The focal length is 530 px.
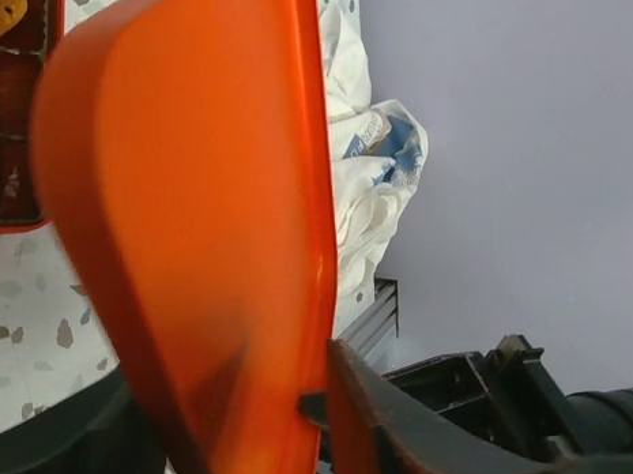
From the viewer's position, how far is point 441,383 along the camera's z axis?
0.821ft

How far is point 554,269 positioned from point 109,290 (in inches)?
27.70

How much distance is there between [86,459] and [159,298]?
2.8cm

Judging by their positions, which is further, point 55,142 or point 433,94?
point 433,94

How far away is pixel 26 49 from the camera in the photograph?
0.857 ft

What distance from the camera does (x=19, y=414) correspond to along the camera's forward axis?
32.1 cm

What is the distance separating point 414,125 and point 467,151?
0.257 ft

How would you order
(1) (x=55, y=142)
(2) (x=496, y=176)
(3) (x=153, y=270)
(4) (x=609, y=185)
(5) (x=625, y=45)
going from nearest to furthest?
(1) (x=55, y=142)
(3) (x=153, y=270)
(5) (x=625, y=45)
(4) (x=609, y=185)
(2) (x=496, y=176)

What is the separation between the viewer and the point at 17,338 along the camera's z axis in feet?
1.037

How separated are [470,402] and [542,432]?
30mm

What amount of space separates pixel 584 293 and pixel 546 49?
0.986ft

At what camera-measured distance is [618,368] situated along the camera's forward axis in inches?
27.32

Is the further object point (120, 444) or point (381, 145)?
point (381, 145)

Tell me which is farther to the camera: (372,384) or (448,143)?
(448,143)

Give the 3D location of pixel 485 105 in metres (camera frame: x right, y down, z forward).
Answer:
(0.206, -0.161, 0.670)

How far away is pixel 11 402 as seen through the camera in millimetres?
316

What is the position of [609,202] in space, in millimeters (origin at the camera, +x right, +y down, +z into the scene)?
(339, -40, 638)

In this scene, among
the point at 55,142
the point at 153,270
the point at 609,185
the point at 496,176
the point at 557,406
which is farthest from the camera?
the point at 496,176

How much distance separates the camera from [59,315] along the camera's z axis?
13.41 inches

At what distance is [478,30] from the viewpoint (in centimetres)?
64.7

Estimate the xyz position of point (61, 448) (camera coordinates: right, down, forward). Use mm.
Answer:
(-34, 28, 67)

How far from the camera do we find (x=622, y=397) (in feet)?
0.824

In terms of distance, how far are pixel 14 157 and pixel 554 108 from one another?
577 millimetres
